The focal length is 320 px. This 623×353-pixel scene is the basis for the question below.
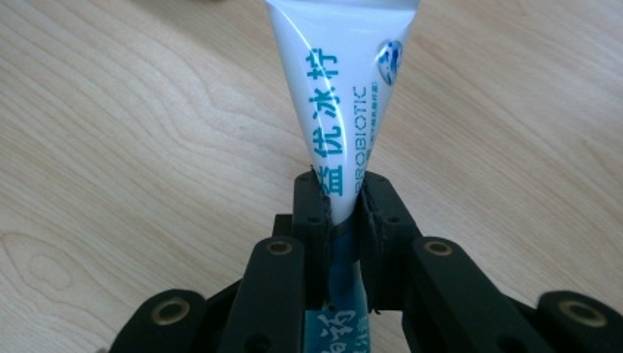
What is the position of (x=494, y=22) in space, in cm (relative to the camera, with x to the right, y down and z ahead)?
(11.6, -9.7, 20.0)

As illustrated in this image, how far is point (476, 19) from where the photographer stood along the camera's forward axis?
0.655 ft

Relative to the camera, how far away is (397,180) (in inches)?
7.03

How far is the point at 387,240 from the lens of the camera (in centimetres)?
7.4

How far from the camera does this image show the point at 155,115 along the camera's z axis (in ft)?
0.587

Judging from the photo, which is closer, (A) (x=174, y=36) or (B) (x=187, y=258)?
(B) (x=187, y=258)

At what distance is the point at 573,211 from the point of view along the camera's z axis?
180 mm

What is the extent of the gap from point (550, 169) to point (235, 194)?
18.0cm

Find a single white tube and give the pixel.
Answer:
[340,80]

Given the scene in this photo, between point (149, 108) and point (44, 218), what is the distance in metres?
0.078

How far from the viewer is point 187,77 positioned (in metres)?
0.184

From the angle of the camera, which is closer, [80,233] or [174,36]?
[80,233]

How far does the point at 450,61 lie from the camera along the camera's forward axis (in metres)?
0.193

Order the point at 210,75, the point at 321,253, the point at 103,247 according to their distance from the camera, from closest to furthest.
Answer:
the point at 321,253 → the point at 103,247 → the point at 210,75

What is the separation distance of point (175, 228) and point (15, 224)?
0.082 m

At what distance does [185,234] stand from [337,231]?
0.105 metres

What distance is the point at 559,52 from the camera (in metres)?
0.198

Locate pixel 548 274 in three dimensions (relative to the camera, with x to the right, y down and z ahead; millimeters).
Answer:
(130, 54, 174)
